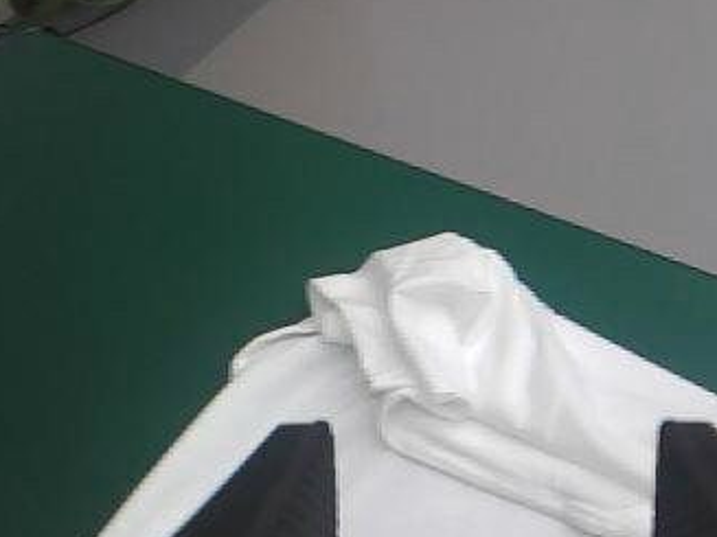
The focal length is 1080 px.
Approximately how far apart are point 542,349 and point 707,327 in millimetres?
112

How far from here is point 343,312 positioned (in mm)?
672

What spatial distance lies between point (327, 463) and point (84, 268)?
2.381ft

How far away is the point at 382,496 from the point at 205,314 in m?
0.211

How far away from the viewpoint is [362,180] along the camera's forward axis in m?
0.818

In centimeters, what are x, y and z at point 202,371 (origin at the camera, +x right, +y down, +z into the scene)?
(-10.0, 6.6, 72.4)

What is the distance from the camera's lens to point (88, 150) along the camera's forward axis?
90.7 cm

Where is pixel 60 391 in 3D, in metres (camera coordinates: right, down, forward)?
(-0.192, 0.079, 0.740)

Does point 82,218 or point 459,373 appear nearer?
point 459,373

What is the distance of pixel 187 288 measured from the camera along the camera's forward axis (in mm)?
778

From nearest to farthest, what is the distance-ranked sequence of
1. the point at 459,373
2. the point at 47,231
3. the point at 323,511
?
the point at 323,511, the point at 459,373, the point at 47,231

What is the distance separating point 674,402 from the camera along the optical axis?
0.614 meters

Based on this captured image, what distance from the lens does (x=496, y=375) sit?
63.0cm

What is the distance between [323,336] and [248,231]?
145 millimetres

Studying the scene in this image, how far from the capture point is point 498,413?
61.5 cm

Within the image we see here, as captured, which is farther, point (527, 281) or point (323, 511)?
point (527, 281)

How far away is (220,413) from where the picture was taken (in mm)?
678

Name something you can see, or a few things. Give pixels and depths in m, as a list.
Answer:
- T-shirt (503,375): 0.629 m
